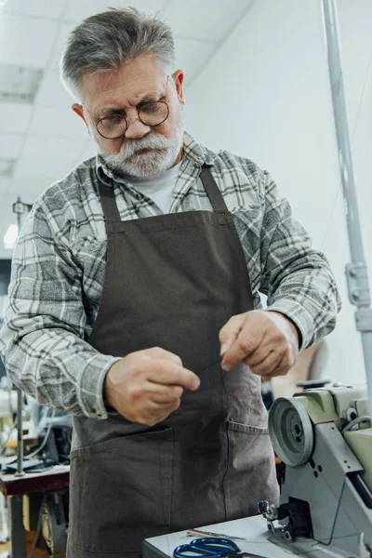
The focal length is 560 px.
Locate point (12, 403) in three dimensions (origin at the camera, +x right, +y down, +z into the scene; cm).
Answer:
(-182, 130, 589)

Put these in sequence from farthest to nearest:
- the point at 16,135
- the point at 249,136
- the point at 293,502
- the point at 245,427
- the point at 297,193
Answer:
the point at 16,135 → the point at 249,136 → the point at 297,193 → the point at 245,427 → the point at 293,502

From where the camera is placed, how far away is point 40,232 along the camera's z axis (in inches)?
45.8

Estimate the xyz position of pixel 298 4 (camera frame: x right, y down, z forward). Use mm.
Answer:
(555, -1362, 2787)

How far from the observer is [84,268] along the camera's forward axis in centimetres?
114

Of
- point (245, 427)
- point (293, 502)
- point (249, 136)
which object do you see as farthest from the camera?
point (249, 136)

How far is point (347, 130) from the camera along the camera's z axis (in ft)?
2.55

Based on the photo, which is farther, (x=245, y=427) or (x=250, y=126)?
(x=250, y=126)

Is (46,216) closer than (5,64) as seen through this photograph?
Yes

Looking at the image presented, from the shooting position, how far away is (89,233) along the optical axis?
116 centimetres

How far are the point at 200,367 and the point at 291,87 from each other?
213 centimetres

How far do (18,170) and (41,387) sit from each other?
5.35 metres

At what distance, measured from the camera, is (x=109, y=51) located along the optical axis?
1.15 metres

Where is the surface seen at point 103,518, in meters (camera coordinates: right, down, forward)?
(-0.16, 0.46, 1.08)

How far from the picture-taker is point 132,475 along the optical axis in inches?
42.2

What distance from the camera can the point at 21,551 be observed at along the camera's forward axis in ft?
7.38

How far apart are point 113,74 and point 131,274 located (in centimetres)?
42

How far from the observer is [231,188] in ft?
4.14

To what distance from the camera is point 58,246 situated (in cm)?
115

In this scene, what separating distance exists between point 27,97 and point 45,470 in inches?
118

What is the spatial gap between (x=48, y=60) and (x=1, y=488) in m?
2.73

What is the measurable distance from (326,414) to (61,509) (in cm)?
175

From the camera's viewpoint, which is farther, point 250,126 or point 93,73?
point 250,126
